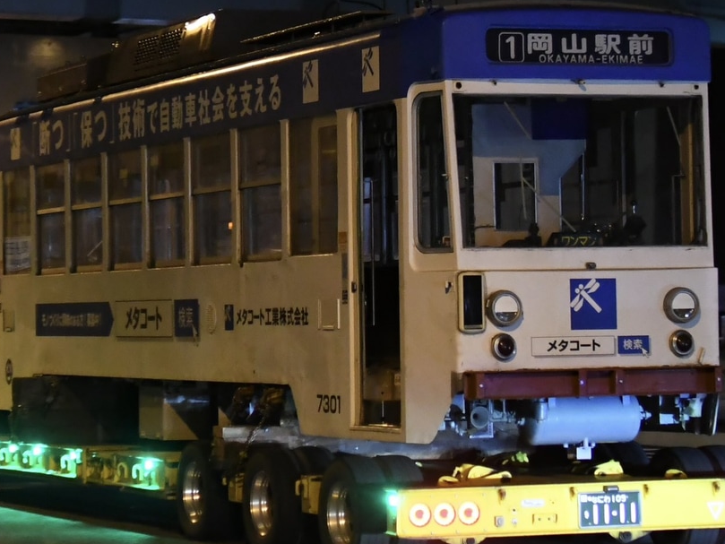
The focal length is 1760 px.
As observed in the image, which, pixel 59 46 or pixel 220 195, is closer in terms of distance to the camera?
pixel 220 195

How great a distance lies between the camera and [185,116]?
13.9m

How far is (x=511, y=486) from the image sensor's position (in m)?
10.9

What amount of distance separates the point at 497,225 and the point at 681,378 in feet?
5.20

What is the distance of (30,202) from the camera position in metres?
16.5

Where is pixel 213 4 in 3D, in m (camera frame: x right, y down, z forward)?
(-2.68, -4.81, 31.73)

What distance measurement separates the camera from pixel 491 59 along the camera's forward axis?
11.1 metres

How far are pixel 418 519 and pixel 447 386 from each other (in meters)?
0.85

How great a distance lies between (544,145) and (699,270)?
1.30 m

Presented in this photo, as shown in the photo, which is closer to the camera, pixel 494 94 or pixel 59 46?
pixel 494 94

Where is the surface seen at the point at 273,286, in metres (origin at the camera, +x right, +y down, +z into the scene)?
(-0.64, 0.10, 12.64)

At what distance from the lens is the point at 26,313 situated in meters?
16.5

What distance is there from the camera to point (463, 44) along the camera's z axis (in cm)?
1109

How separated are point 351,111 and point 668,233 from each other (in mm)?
2234

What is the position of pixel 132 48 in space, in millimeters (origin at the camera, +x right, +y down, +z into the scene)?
(-1988, -1927, 15192)

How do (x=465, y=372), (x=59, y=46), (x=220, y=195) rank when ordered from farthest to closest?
1. (x=59, y=46)
2. (x=220, y=195)
3. (x=465, y=372)

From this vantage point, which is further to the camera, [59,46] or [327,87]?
[59,46]

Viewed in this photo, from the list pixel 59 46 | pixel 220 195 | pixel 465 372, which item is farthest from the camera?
pixel 59 46

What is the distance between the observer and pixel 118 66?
606 inches

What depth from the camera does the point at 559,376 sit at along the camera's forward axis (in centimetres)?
1117

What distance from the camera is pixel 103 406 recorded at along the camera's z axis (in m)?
16.1

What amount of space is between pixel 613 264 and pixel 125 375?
5.06m

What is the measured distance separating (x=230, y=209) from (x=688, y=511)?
4146 millimetres
